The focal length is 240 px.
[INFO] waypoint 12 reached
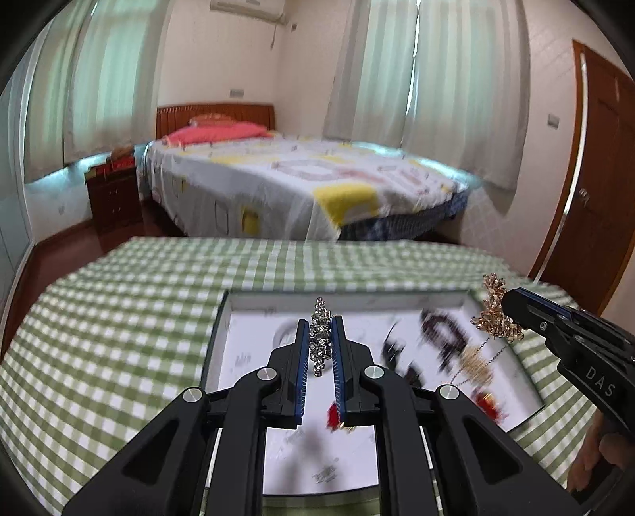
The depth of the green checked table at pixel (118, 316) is 9.0 inches.
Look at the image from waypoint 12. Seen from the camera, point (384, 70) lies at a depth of 54.1 inches.
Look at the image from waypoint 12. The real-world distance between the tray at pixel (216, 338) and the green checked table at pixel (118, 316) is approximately 6.5 inches.
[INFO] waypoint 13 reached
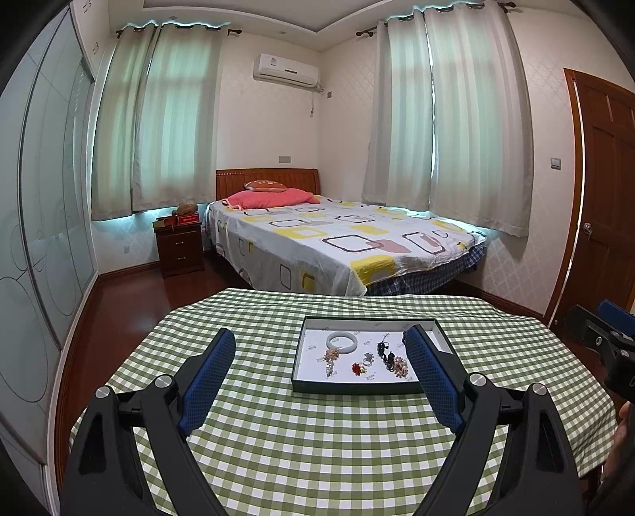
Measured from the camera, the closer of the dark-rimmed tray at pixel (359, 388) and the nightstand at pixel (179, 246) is the dark-rimmed tray.
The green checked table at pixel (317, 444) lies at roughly 11.4 inches from the camera.
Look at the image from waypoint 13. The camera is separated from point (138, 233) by 75.9 inches.
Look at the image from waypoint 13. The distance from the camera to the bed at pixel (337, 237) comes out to 44.2 inches.
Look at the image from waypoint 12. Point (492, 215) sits 54.0 inches from the camera.
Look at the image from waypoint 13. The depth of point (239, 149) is 94.2 inches.
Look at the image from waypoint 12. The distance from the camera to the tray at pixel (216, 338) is 8.2 inches.
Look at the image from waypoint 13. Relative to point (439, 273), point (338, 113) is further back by 53.9 inches.
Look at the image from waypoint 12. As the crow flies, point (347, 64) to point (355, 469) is 92.1 inches.
